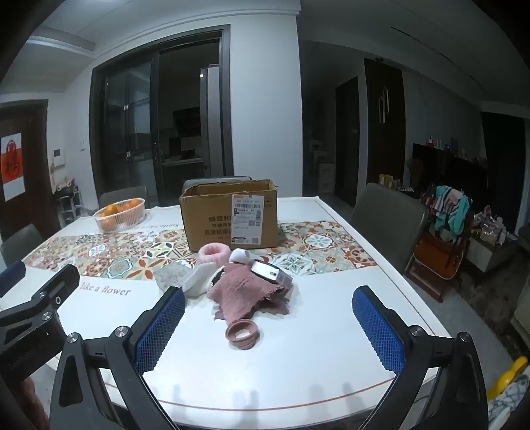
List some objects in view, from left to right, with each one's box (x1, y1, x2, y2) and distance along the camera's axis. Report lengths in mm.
1. white plastic basket: [94, 198, 145, 233], 661 mm
2. gray chair: [99, 186, 149, 208], 884 mm
3. orange fruit: [100, 219, 114, 231], 618 mm
4. cardboard box: [180, 180, 278, 252], 473 mm
5. pink cloth: [197, 242, 231, 269], 402 mm
6. pink cloth: [207, 263, 283, 324], 308 mm
7. gray chair: [350, 183, 428, 274], 506 mm

